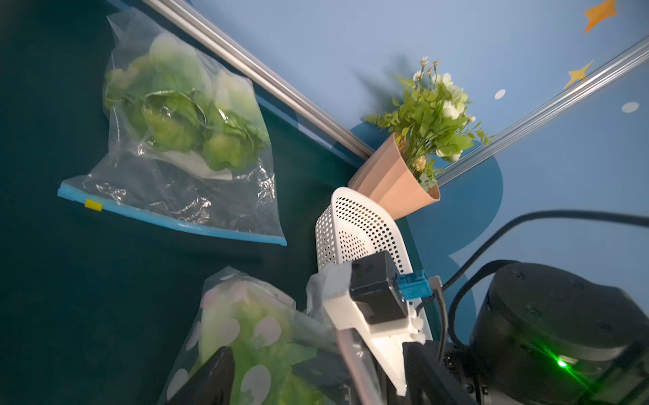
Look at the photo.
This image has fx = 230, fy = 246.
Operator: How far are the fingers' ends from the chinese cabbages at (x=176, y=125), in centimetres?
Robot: 31.0 cm
